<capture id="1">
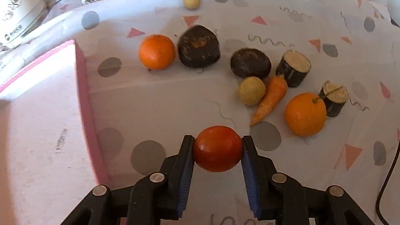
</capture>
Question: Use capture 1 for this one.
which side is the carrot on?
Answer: Right.

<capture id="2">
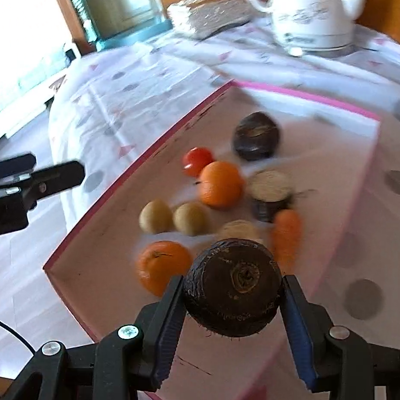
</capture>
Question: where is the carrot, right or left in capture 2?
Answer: Right.

